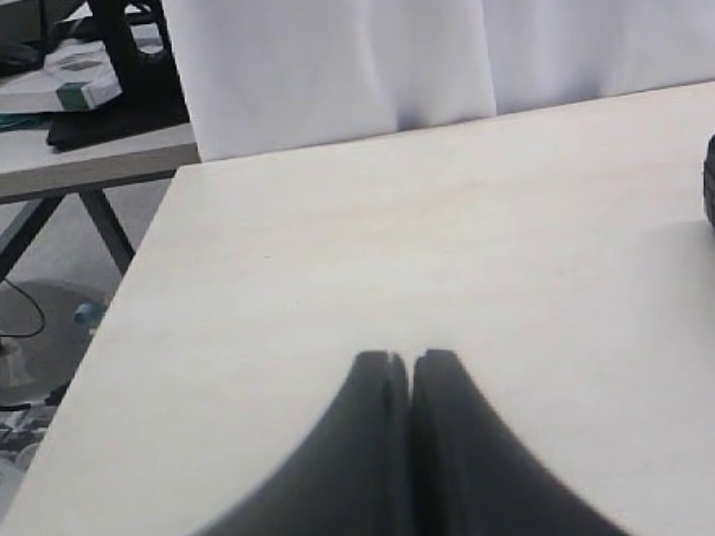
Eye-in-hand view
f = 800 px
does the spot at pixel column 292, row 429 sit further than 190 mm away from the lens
yes
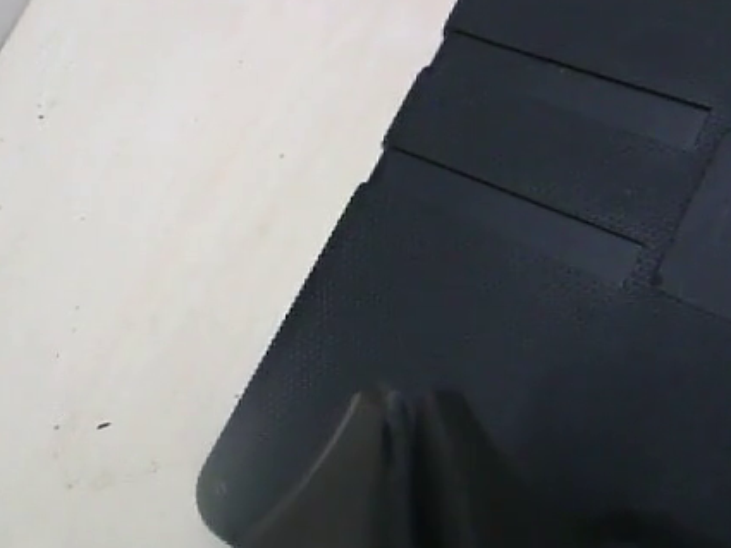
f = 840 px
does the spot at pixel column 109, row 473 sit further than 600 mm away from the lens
no
